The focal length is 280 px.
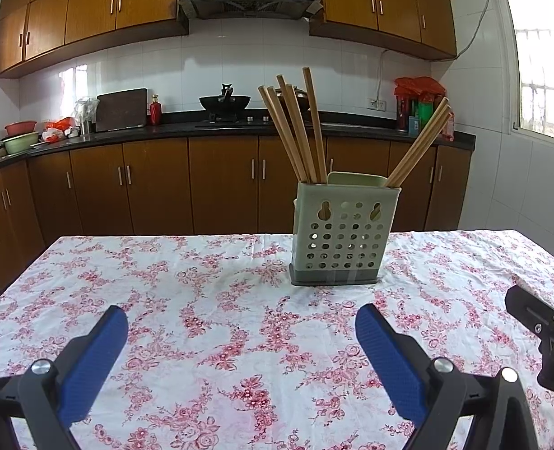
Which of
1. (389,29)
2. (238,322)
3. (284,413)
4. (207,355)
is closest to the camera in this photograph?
(284,413)

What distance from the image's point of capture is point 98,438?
13.8 centimetres

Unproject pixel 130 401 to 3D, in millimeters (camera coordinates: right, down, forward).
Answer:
(-124, 156, 182)

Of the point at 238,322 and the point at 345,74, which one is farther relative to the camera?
the point at 345,74

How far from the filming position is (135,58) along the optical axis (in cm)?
160.1

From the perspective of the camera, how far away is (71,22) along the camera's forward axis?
1083mm

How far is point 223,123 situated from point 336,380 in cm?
151.1

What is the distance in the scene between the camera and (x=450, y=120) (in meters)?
1.573

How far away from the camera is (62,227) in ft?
4.712

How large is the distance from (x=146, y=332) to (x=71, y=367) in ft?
0.765

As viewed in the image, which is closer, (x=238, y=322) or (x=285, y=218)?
(x=238, y=322)

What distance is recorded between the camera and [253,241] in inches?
19.34

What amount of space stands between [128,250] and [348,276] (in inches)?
14.23

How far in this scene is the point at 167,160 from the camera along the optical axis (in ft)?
4.600

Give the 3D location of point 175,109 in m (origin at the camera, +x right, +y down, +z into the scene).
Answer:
(-0.714, -0.854, 1.800)

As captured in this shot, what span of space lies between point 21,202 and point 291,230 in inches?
69.55

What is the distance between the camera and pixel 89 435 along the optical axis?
13.7cm

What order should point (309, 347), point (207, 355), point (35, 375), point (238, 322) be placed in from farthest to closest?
point (238, 322), point (309, 347), point (207, 355), point (35, 375)

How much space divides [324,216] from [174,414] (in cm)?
26.9

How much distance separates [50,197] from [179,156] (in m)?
0.947

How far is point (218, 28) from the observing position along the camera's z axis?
1619 mm

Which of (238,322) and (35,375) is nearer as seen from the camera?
(35,375)

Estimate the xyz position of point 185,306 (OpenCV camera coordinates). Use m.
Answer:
(-0.110, 0.100, 0.316)
